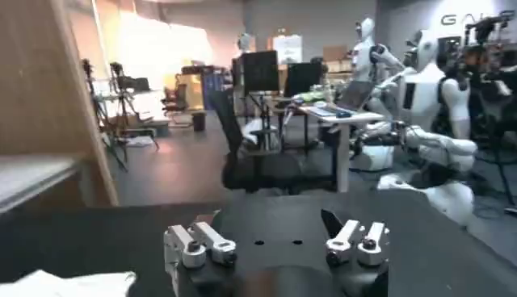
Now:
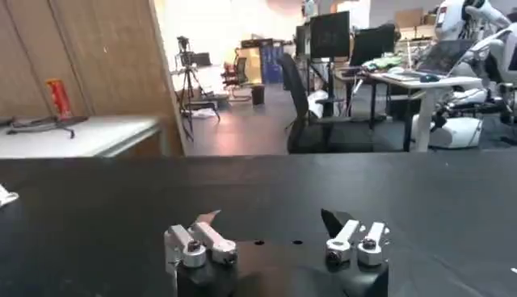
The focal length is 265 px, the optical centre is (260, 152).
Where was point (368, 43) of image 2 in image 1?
[299, 76]
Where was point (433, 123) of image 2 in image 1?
[352, 152]
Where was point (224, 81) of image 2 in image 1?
[165, 107]
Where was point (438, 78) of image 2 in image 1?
[350, 114]
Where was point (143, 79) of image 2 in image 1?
[61, 114]
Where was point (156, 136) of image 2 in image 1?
[73, 177]
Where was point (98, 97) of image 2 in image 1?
[3, 133]
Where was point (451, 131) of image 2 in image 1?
[370, 156]
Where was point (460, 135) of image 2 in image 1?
[377, 160]
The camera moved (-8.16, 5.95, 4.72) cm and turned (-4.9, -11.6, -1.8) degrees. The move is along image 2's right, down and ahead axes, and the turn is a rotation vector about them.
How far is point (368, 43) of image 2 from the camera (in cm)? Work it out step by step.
Same point in image 1: (299, 76)
Lens distortion: small
With the camera's turn undone = (299, 76) rotated by (4.9, 11.6, 1.8) degrees = (361, 48)
Disparity in x = 361 - 368 = -7 px, too small to triangulate
Depth ≈ 323.2 cm
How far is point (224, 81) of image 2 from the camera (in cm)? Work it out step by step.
Same point in image 1: (165, 107)
Lens distortion: small
With the camera's turn undone = (165, 107) rotated by (4.9, 11.6, 1.8) degrees = (223, 84)
Disparity in y = 84 - 81 = 3 px, too small to triangulate
Depth ≈ 601.4 cm
